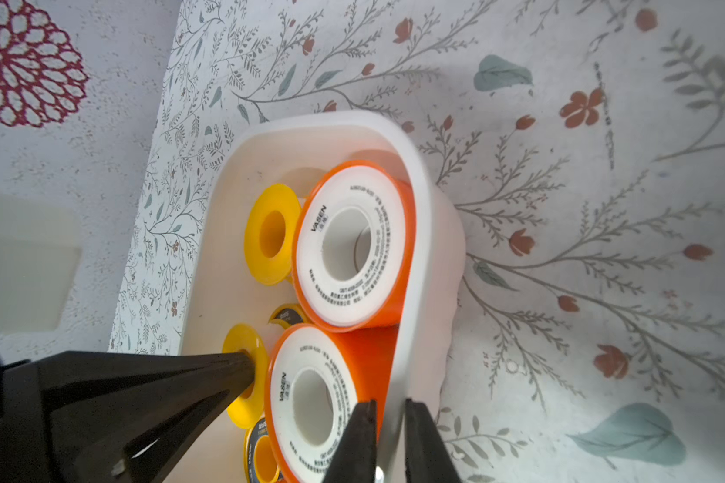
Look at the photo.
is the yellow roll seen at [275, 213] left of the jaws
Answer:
Yes.
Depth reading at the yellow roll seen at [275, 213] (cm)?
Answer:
18.2 centimetres.
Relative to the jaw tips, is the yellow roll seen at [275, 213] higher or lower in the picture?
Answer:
Higher.
